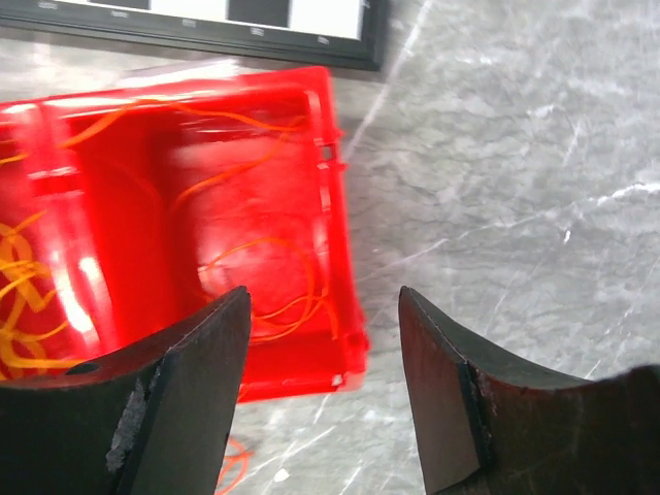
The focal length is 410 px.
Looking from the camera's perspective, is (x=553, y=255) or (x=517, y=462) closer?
(x=517, y=462)

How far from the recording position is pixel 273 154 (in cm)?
24.5

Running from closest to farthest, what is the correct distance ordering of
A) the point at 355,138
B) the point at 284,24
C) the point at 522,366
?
the point at 522,366 < the point at 284,24 < the point at 355,138

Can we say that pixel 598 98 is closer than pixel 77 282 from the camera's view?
No

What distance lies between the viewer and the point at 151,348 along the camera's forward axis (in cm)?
8.8

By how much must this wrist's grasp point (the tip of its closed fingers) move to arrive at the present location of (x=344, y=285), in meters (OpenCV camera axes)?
(0.009, 0.000, 0.043)

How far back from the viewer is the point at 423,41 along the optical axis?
239mm

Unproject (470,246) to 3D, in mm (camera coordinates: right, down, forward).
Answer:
(88, 1, 268)

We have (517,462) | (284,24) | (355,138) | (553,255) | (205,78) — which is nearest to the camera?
(517,462)

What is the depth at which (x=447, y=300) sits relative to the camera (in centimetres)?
27.5

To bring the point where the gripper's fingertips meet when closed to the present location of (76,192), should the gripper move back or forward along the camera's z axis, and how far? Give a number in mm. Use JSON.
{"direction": "forward", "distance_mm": 22}

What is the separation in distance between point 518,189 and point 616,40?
0.10 metres

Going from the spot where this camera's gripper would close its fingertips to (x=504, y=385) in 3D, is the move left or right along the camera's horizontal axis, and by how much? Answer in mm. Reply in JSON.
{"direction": "right", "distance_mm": 28}

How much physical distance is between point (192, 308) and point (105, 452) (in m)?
0.21

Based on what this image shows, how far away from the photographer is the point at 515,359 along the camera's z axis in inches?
3.29

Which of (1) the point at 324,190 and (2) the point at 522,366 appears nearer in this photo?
(2) the point at 522,366

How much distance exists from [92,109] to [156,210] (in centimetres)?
8.7

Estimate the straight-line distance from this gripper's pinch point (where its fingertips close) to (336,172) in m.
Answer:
0.06

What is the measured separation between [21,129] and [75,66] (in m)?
0.09

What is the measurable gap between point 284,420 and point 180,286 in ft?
0.39

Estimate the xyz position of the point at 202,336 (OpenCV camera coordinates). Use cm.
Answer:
(-3.2, 2.2, 9.7)

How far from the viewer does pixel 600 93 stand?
251mm

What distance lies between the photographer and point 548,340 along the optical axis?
0.937 ft

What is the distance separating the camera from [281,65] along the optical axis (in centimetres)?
23.6

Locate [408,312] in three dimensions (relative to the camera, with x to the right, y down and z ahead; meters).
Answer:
(0.022, 0.021, 0.124)

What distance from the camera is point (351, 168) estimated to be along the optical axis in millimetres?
252

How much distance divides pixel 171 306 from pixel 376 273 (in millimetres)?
131
